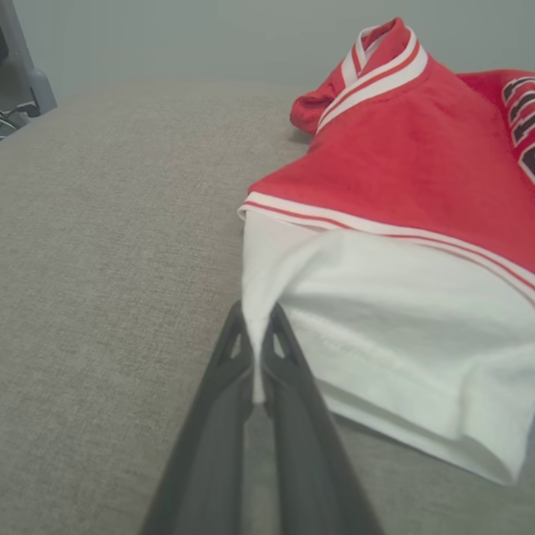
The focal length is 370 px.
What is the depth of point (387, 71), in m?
0.203
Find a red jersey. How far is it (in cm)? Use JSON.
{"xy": [458, 171], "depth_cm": 17.1}
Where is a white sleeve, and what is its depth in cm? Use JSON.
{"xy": [406, 335], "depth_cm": 12.1}
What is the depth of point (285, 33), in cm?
57.4
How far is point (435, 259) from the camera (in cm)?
13.5
